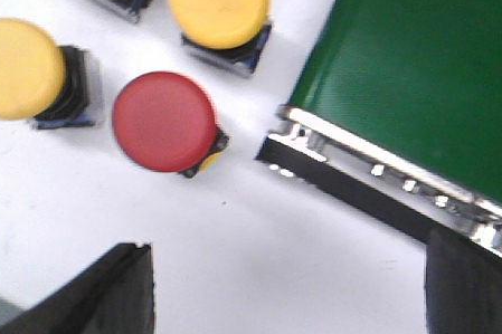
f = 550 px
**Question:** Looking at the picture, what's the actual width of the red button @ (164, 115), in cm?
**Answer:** Just about 4 cm.

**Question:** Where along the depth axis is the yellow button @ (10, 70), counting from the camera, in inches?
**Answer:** I'd estimate 8 in.

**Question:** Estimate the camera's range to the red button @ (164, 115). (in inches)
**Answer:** Its depth is about 8 in.

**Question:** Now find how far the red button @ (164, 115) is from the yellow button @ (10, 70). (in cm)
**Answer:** ~6 cm

